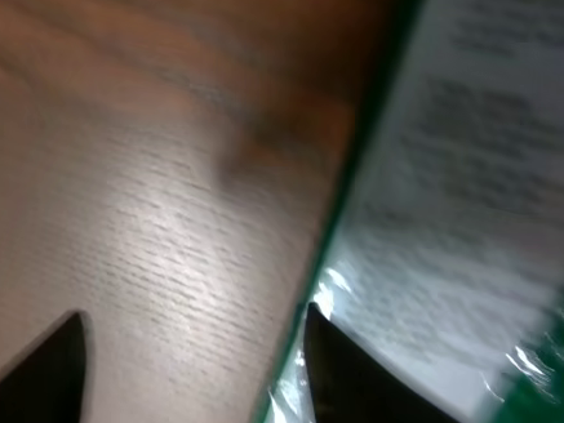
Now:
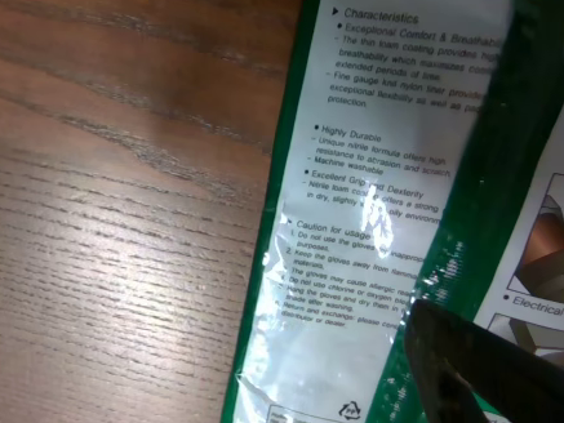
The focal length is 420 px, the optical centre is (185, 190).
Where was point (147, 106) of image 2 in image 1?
[262, 60]
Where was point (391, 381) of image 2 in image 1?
out of view
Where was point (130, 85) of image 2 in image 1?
[244, 31]
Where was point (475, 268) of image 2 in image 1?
moved
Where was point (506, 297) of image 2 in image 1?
out of view
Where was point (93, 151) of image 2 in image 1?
[185, 113]
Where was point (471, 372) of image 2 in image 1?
on the gripper
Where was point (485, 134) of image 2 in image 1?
out of view
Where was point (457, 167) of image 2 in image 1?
out of view
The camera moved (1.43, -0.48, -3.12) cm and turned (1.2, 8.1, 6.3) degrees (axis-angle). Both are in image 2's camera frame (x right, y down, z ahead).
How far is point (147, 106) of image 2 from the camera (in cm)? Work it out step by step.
Match in image 1: (262, 60)
Lens distortion: small
With the camera's turn undone = (262, 60) rotated by (-1.2, -8.1, -6.3) degrees = (188, 67)
Parallax in x = 188 − 147 = 41 px
Pixels from centre = 188 − 185 = 3 px
Depth = (focal length × move right − pixels from centre × move ahead) ÷ parallax = (420 × 1.43 − 3 × (-3.12)) ÷ 41 = (600.6 − (-9.36)) ÷ 41 = 609.96 ÷ 41 = 14.9 cm
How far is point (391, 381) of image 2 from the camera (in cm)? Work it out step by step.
Match in image 1: out of view, so can't triangulate
Depth by eye ≈ 15.3 cm
